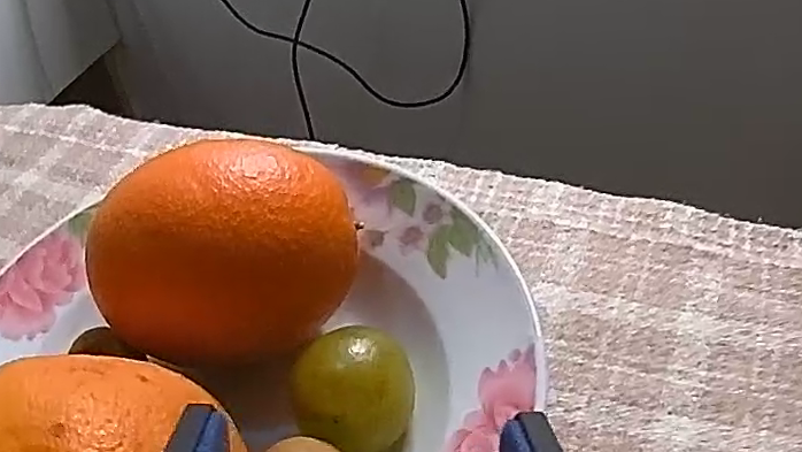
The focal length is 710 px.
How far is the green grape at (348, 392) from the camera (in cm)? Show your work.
Real span: about 3.0 cm
Edges: (291, 392), (414, 392)
Apparent span = 414 - 291 = 123 px
Distance = focal length * real span / apparent span = 710 * 3.0 / 123 = 17.3 cm
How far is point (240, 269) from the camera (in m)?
0.172
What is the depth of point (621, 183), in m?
0.575
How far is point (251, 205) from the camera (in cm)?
17.4
